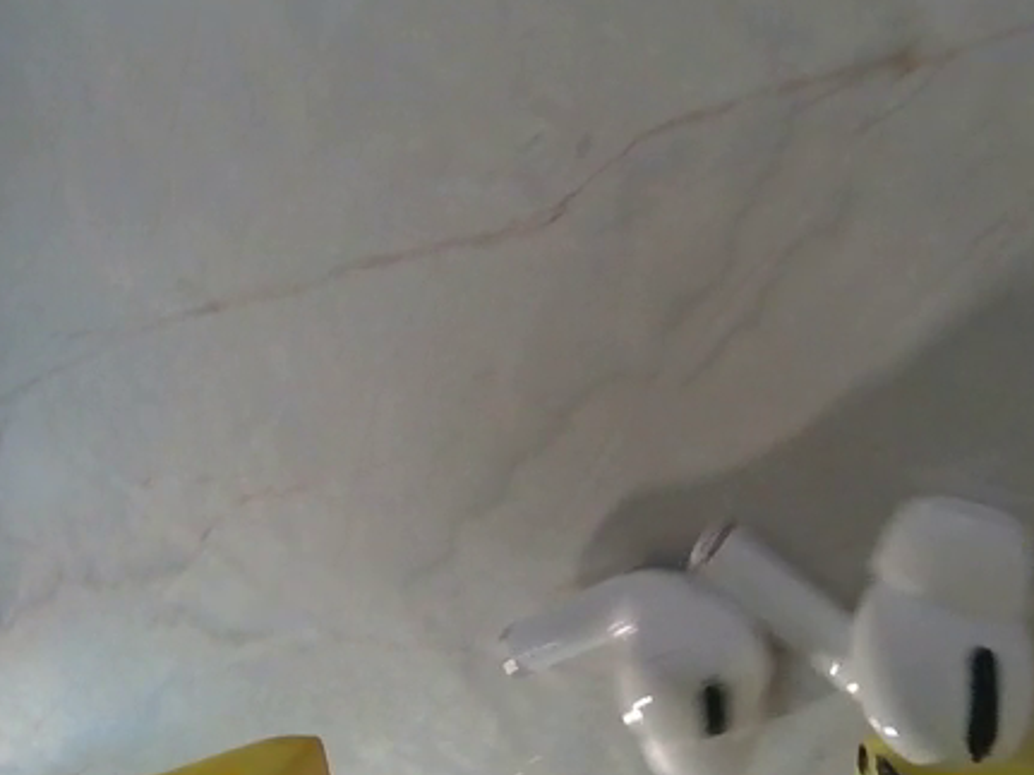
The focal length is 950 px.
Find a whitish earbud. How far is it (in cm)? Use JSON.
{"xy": [694, 673], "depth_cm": 10.1}
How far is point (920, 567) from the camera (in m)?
0.087
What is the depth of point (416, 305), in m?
0.112
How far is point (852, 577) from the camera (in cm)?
9.2
